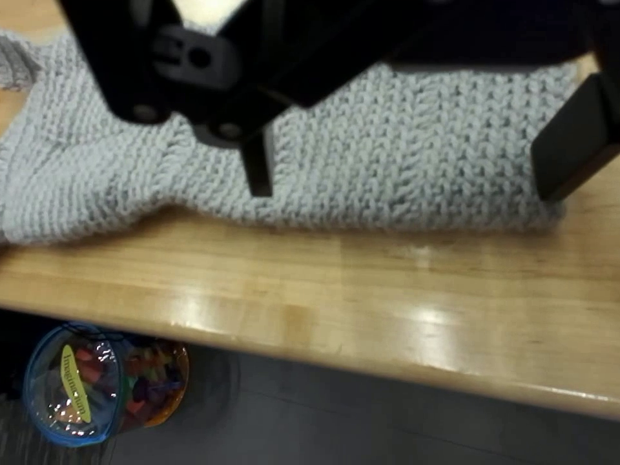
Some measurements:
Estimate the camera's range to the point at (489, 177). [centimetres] 13.9 centimetres
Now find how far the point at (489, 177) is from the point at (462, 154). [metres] 0.011 metres
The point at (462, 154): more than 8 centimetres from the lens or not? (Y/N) Y
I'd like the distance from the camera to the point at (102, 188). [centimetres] 18.6 centimetres
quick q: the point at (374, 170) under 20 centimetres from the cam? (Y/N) Y
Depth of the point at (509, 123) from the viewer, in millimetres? 142 millimetres
